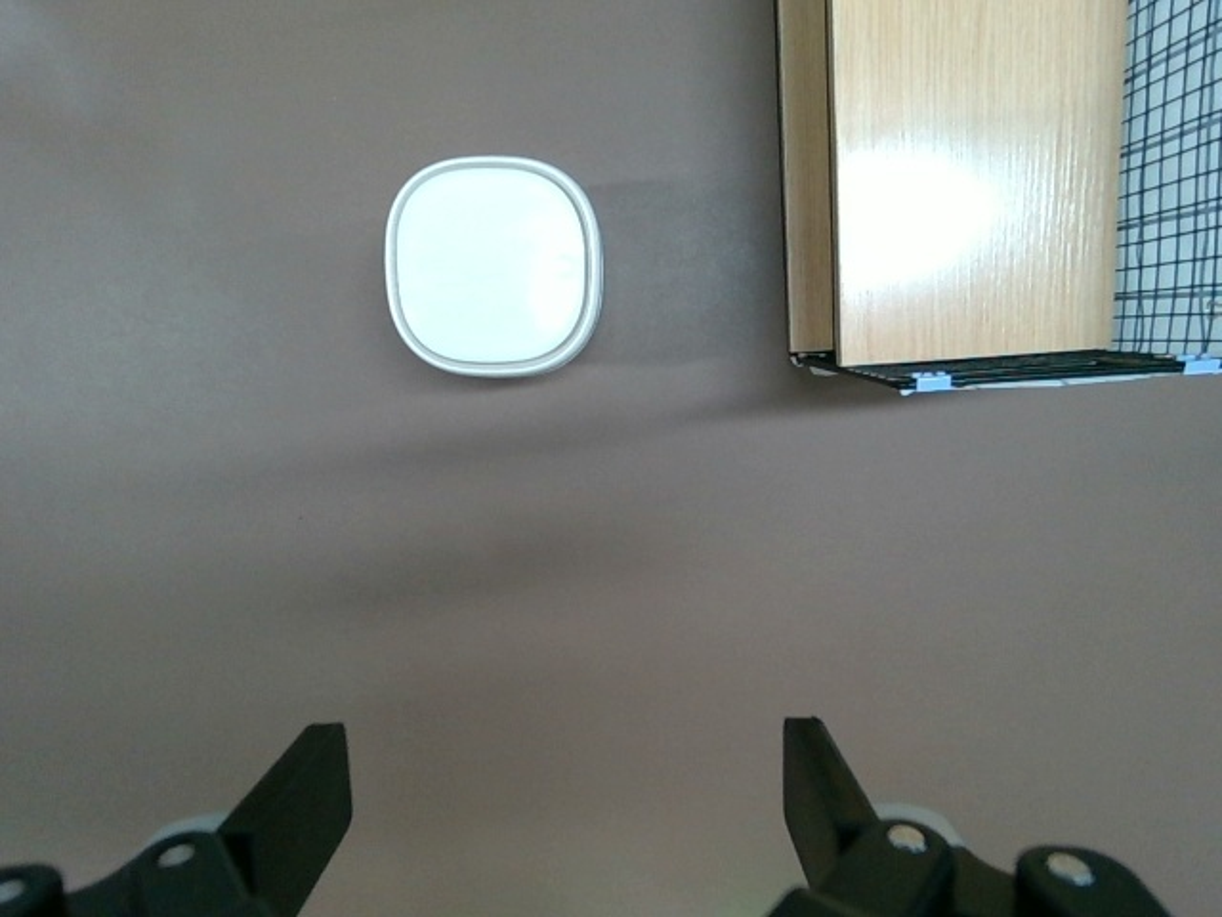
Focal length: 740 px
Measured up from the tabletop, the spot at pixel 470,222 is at 5.4 in.
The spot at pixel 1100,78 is 6.4 in above the tabletop.
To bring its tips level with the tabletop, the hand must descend 17.7 in.
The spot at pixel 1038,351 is 6.4 in above the tabletop.
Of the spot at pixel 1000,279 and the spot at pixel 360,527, the spot at pixel 360,527 is lower.
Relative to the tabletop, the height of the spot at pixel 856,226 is 6.4 in.
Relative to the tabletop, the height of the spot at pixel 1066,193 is 6.4 in.
